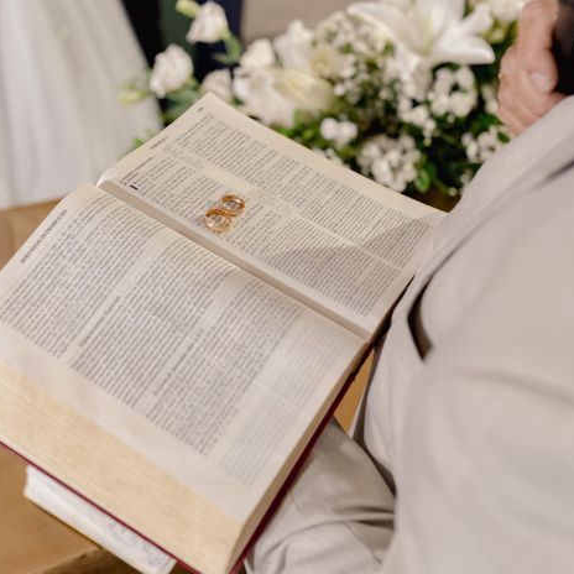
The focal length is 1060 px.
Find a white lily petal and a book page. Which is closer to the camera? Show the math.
White lily petal: pixel (389, 22), depth ≈ 96.6 cm
Book page: pixel (281, 212), depth ≈ 80.4 cm
Depths: 80.4 < 96.6
Closer: book page
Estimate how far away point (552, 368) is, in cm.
52.2
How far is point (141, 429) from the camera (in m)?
0.687
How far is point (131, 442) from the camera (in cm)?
68.3
